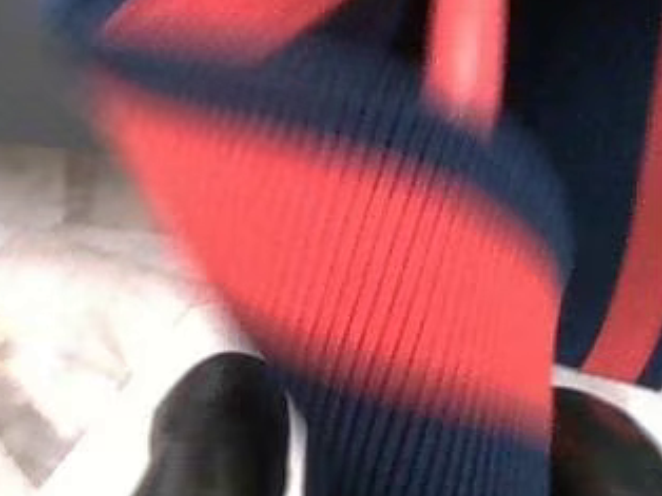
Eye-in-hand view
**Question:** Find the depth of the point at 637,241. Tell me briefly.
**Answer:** The depth is 12.1 cm.

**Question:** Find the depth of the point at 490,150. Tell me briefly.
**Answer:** The depth is 6.4 cm.

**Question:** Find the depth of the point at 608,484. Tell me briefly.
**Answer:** The depth is 6.9 cm.

